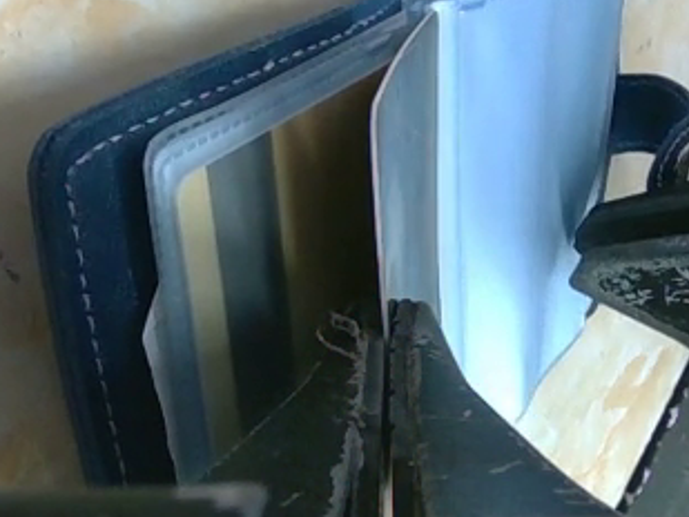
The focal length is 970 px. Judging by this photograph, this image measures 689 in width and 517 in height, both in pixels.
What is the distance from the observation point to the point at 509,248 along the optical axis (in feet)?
0.641

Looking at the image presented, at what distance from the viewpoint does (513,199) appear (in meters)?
0.192

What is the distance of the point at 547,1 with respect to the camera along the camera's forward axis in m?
0.181

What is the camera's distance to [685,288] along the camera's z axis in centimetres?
20.2

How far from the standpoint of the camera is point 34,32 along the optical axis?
111 mm

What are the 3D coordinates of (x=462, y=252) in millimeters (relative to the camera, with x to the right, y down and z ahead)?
(23, -1, 184)

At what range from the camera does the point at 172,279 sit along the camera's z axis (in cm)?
11.9

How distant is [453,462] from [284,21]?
0.076 meters

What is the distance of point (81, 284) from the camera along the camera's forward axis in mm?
111

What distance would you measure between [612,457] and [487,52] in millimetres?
175

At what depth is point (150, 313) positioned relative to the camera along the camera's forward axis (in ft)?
0.387

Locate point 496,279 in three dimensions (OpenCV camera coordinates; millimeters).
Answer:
(31, 4, 195)

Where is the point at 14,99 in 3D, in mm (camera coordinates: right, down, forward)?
(-38, -18, 111)

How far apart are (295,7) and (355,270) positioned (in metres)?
0.047

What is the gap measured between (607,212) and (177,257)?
122mm

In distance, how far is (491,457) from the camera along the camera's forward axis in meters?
0.093

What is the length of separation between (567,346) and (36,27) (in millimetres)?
157
